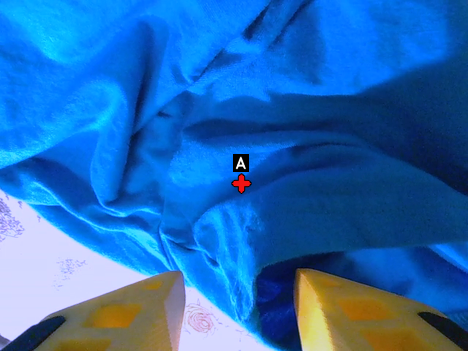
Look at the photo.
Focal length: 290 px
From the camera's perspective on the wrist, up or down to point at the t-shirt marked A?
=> It's up.
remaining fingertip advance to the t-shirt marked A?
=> Around 39 millimeters to go.
